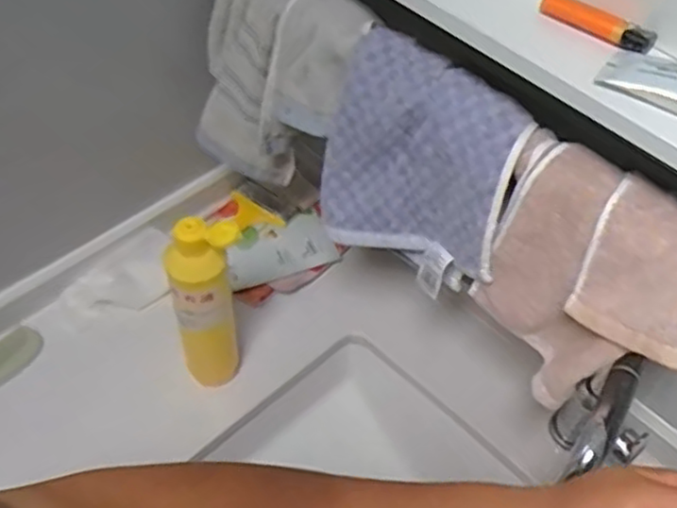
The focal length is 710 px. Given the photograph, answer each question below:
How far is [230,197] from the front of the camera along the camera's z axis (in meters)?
0.941

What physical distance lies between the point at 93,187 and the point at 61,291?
0.122 metres

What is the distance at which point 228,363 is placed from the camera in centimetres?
75.4

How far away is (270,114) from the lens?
0.680m

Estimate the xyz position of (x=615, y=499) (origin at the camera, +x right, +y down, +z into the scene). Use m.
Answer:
(0.136, 0.121, 0.343)

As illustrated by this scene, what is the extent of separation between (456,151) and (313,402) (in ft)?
1.422

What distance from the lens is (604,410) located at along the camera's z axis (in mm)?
504

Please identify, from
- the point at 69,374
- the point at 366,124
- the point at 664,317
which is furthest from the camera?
the point at 69,374

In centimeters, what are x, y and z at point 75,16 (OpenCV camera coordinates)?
(-25.6, -23.1, 70.4)

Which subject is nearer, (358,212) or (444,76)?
(444,76)

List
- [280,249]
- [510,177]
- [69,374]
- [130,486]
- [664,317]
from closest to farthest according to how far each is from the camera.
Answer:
[130,486]
[664,317]
[510,177]
[69,374]
[280,249]

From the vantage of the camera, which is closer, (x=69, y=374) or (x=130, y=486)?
(x=130, y=486)

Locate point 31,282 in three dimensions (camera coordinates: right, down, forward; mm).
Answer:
(-339, 32, 800)

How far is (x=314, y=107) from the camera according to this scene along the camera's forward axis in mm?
640

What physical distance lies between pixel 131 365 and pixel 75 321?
0.087 m

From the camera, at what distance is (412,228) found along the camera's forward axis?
638 millimetres

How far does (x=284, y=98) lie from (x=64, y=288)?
35.0 cm

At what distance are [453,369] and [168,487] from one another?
51.6cm

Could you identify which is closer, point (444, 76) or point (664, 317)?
point (664, 317)

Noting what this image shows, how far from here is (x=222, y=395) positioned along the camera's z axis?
0.778 metres

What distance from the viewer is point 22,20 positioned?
65.5cm

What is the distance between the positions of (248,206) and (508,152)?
47.5 cm

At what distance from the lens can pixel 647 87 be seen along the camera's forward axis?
45.2cm
